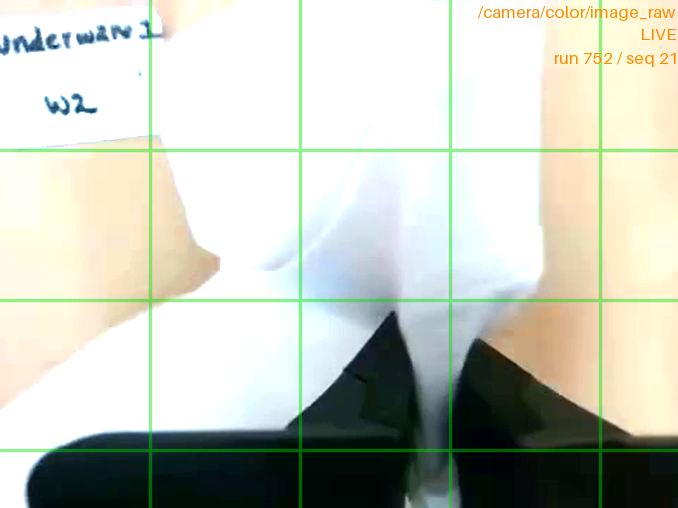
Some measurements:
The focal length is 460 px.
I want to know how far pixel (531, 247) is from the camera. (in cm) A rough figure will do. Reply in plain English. The photo places pixel (531, 247) at a depth of 14 cm.
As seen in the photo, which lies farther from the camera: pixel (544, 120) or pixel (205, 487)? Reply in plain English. Of the pair pixel (544, 120) and pixel (205, 487), the one farther out is pixel (544, 120).
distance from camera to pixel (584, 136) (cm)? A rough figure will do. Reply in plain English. The distance between the lens and pixel (584, 136) is 14 cm.
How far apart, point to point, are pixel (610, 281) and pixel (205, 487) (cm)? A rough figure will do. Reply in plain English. Taking depth into account, pixel (610, 281) and pixel (205, 487) are 15 cm apart.
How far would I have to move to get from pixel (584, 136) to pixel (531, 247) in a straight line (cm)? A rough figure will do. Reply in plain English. Going straight from pixel (584, 136) to pixel (531, 247) covers 4 cm.
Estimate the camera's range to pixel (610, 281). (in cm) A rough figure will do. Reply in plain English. The camera sees pixel (610, 281) at a depth of 15 cm.
